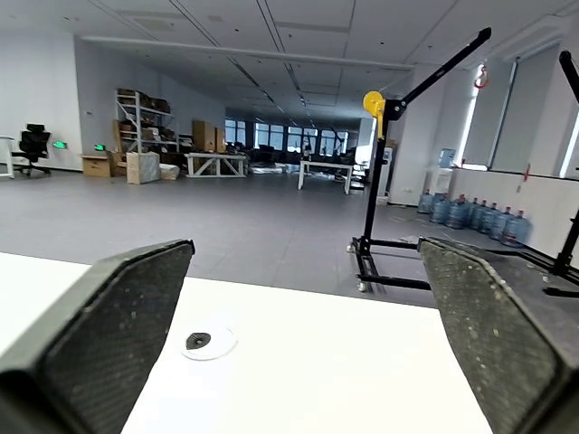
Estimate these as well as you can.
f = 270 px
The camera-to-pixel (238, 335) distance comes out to 319 millimeters.
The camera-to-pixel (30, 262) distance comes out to 440 millimeters.
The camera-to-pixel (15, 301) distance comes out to 341 millimeters.
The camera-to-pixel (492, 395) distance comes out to 63 millimeters.
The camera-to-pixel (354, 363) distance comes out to 293 millimeters.
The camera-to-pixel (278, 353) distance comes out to 297 millimeters.
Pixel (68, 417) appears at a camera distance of 48 millimeters.
